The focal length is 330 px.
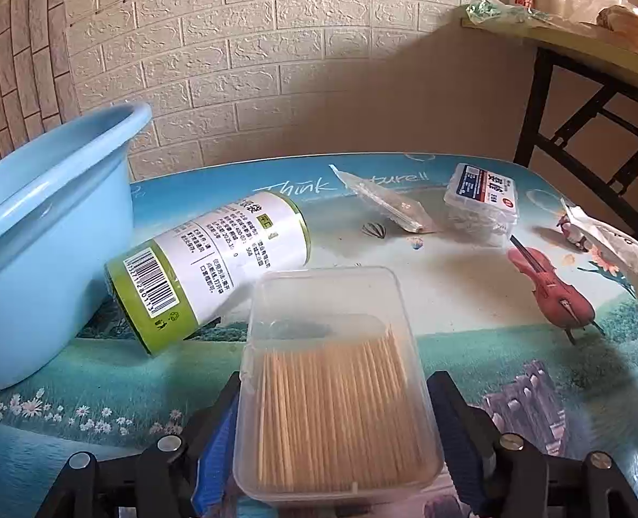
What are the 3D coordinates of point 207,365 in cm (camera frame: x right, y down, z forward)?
(-5.1, 4.7, 13.7)

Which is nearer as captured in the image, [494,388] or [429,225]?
[494,388]

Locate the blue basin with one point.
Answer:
(19, 249)

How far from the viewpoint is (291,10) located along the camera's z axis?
53.0 centimetres

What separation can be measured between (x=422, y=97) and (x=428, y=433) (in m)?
0.74

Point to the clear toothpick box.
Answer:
[335,384]

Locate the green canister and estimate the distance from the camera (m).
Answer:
[207,271], 0.131 m

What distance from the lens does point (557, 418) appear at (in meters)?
0.10

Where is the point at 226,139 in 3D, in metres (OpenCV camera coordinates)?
(-0.212, -0.276, 0.705)

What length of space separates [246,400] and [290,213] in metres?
0.09

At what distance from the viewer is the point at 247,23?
1.770ft

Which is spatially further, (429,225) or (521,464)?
(429,225)

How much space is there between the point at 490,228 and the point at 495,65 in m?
0.67

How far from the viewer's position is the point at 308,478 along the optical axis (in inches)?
3.09

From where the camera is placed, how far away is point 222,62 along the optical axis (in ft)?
1.93

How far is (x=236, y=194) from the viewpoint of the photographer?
0.870ft

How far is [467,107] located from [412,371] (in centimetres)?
77.1

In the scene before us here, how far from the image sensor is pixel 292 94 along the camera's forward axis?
652mm

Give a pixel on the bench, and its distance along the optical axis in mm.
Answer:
(501, 347), 137 mm

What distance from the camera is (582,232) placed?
5.34 inches

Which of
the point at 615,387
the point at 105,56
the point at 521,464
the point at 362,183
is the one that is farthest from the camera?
the point at 105,56
